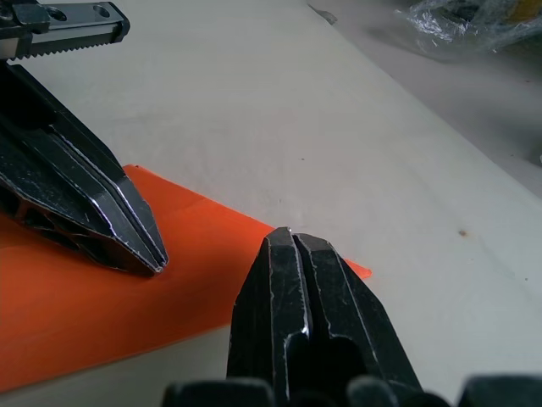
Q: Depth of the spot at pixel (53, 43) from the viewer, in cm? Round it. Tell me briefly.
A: The estimated depth of the spot at pixel (53, 43) from the camera is 11 centimeters.
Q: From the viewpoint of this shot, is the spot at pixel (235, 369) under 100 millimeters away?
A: Yes
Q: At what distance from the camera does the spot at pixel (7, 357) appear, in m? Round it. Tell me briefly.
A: The distance between the lens and the spot at pixel (7, 357) is 0.08 meters.
